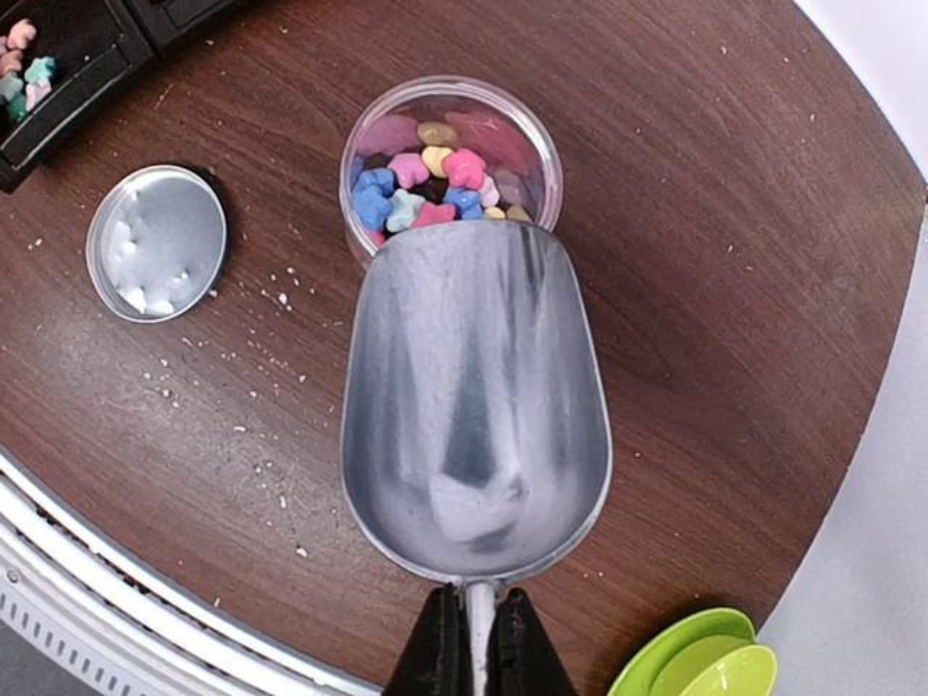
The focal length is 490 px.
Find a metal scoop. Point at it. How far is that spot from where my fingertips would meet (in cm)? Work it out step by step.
Where the fingertips would meet: pixel (479, 607), depth ≈ 9.2 cm
Metal scoop: pixel (479, 445), depth ≈ 9.9 cm
Forward = object depth - fingertip depth = 9.9 - 9.2 = 0.7 cm
Right of the fingertips ≈ 0.0 cm
Down from the fingertips ≈ -3.4 cm
Straight-line distance = √(forward² + right² + down²) = √(0.7² + 0.0² + (-3.4)²) = 3.5 cm
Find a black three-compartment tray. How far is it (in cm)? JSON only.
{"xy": [102, 42], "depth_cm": 17.7}
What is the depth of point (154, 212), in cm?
23.0
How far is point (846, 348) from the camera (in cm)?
35.4
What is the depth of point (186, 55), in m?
0.230
